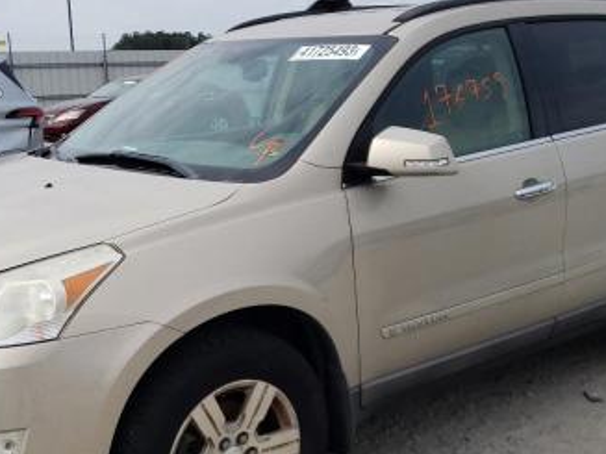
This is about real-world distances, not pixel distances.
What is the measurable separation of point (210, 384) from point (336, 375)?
538 mm

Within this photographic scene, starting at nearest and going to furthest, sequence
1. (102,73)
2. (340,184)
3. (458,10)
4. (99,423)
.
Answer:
(99,423)
(340,184)
(458,10)
(102,73)

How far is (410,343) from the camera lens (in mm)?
3405

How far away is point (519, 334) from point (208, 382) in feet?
5.05

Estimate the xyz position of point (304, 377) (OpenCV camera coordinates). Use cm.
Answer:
(1, 48, 303)

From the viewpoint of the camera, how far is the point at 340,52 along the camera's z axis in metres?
3.60

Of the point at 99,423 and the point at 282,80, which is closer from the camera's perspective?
the point at 99,423

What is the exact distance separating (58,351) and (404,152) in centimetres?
125

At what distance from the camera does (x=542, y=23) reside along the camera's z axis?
406 centimetres

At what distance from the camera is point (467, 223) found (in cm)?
351

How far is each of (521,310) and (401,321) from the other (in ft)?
2.22

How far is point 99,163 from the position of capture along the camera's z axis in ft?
11.7

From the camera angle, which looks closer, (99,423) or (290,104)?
(99,423)

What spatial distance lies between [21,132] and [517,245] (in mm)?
6248

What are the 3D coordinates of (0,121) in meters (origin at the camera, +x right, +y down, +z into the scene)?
(-2.72, -0.95, 8.74)

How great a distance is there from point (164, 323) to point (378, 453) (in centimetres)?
152

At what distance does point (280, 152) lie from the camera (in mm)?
3227

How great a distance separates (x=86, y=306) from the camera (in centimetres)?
259

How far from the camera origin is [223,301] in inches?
111

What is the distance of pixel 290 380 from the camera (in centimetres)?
300

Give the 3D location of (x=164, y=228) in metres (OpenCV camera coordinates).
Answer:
(-0.41, 0.01, 2.83)

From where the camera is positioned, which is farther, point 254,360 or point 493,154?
point 493,154

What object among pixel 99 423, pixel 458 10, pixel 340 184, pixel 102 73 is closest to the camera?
pixel 99 423
